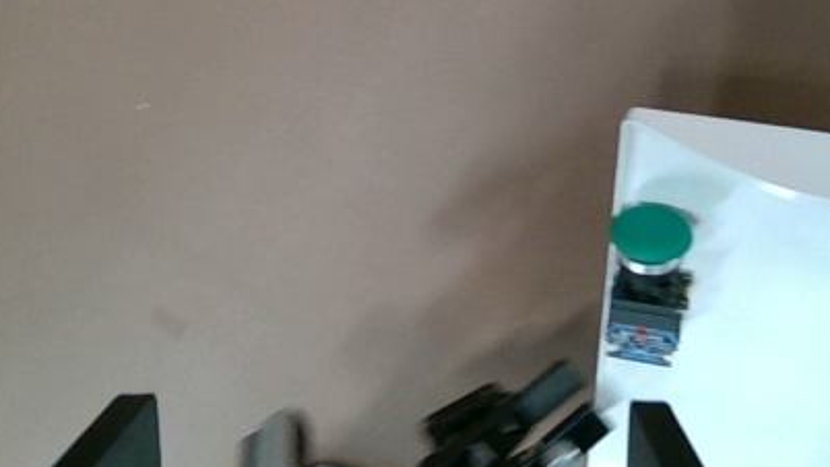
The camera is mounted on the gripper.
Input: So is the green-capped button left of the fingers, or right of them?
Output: right
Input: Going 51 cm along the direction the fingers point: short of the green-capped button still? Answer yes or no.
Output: no
